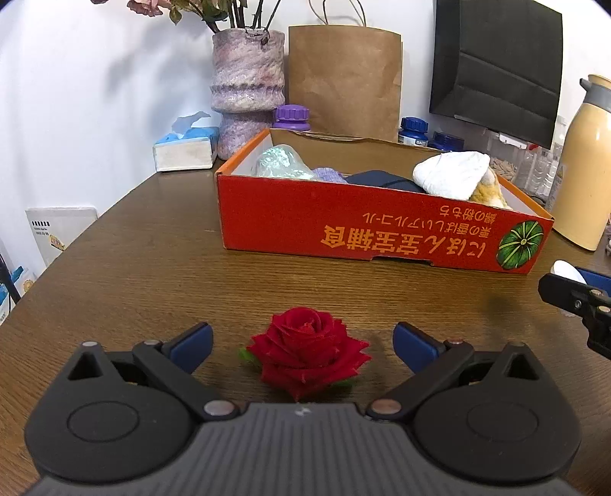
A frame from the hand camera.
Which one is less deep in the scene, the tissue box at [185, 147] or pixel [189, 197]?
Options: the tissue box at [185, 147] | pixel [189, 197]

pixel [189, 197]

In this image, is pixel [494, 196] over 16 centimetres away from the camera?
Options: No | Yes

Yes

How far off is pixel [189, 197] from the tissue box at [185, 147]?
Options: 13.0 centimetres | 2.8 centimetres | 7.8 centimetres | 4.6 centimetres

13.0 centimetres

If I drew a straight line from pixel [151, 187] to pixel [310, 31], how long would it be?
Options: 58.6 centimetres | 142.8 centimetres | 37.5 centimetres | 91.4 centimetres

37.5 centimetres

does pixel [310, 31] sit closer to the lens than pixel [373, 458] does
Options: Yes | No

No

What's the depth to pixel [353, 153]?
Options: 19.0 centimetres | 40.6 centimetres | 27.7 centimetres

40.6 centimetres

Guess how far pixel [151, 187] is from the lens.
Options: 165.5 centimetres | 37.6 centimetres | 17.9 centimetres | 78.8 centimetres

37.6 centimetres

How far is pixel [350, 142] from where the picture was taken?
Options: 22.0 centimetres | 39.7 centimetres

39.7 centimetres

